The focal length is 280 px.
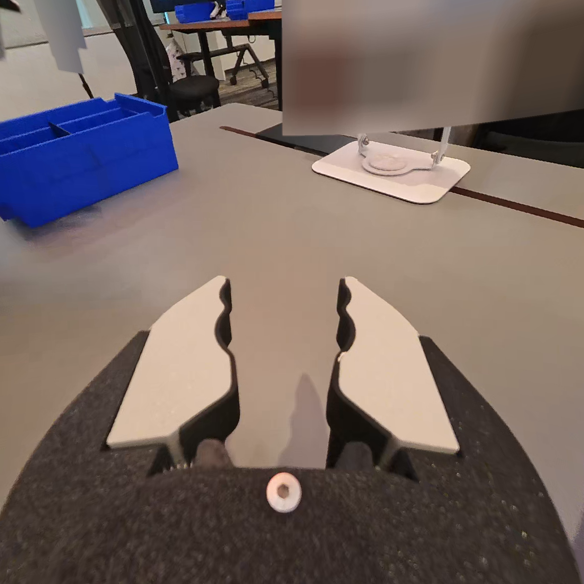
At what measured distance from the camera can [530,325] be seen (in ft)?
0.843

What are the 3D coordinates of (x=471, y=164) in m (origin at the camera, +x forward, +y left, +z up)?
(0.482, -0.299, 0.212)

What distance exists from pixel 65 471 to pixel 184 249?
34.1 centimetres

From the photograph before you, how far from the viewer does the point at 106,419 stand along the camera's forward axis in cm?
6.3

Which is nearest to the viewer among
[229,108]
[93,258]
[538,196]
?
[93,258]

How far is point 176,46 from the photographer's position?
8.679 ft

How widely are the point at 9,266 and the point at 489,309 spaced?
0.575 metres

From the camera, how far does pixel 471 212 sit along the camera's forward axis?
15.19 inches

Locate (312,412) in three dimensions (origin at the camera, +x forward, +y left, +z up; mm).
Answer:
(213, -15, -94)

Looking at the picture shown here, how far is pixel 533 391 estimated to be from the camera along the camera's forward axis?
0.707 ft

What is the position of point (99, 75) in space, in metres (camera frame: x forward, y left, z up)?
(4.016, 2.757, 3.079)

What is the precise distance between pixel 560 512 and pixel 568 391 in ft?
0.291

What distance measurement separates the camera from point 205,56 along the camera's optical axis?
2.799 meters

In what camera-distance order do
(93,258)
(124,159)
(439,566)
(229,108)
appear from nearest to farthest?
(439,566)
(93,258)
(124,159)
(229,108)

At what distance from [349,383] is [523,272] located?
1.073 feet

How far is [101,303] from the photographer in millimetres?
307

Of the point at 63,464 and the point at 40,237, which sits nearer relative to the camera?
the point at 63,464

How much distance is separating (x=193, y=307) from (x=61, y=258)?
15.26 inches

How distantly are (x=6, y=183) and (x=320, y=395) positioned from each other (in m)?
0.495

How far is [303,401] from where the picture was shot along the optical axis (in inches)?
8.65

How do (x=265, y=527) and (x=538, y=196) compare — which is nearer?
(x=265, y=527)

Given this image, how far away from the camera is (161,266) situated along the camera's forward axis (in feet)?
1.135

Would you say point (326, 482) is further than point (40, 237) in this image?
No
